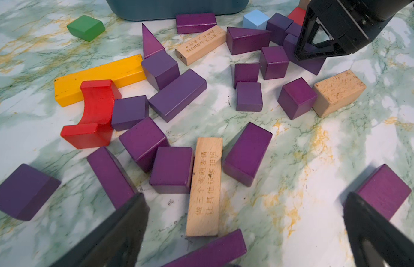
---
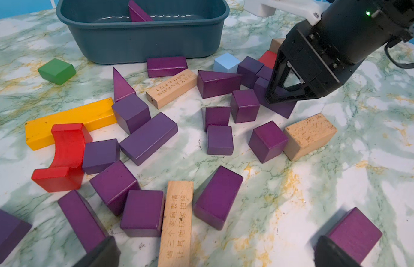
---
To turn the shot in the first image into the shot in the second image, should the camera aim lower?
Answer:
no
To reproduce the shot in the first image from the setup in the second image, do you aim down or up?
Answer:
down
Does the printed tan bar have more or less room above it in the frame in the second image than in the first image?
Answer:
more
